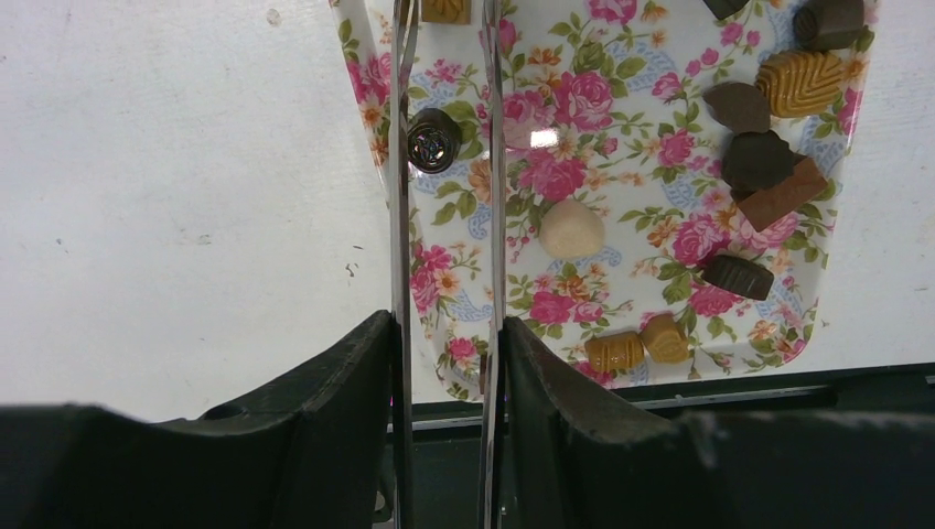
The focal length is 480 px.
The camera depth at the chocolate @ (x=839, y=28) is nineteen centimetres.
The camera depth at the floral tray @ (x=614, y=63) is twenty-one centimetres.
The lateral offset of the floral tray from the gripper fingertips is seven centimetres to the right.
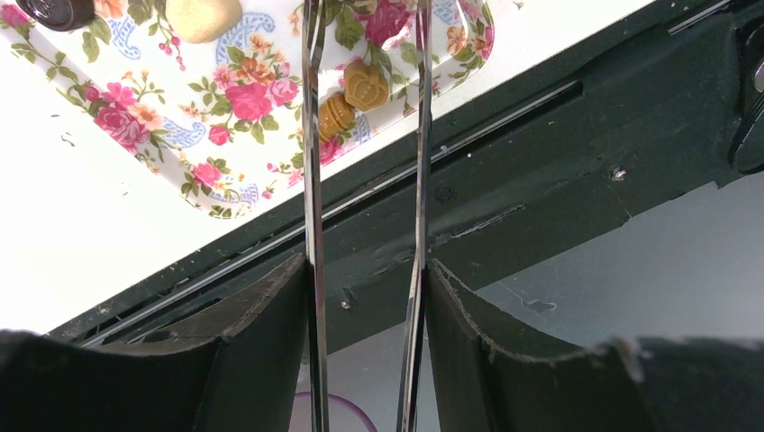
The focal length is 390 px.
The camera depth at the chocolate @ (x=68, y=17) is nineteen centimetres.
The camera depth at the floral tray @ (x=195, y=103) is twenty-three centimetres.
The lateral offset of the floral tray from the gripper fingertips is eleven centimetres to the left.
